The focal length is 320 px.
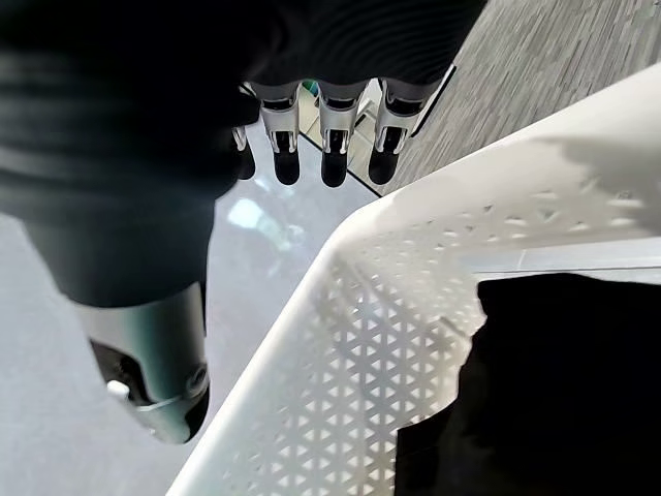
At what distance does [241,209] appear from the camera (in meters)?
0.500

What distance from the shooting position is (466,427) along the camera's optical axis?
105mm

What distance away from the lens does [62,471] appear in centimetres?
39.2

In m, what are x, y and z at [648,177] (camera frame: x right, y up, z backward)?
(0.090, 0.023, -0.085)

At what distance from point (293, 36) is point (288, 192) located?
0.462m

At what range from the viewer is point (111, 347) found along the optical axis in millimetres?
70

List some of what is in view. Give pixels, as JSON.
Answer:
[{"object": "black laundry", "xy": [569, 382]}]

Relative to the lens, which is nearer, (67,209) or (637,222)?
(67,209)

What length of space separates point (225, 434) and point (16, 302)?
0.402m

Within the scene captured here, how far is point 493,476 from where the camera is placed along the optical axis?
8.9cm

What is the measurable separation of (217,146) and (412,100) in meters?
0.084

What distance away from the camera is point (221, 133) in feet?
0.203

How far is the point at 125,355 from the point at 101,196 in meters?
0.039

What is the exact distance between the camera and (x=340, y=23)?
70mm

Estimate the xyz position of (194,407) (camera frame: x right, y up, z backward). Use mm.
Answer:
(-34, -42, -93)

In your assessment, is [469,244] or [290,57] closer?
[290,57]

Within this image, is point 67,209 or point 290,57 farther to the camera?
point 290,57

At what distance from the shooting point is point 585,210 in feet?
0.335
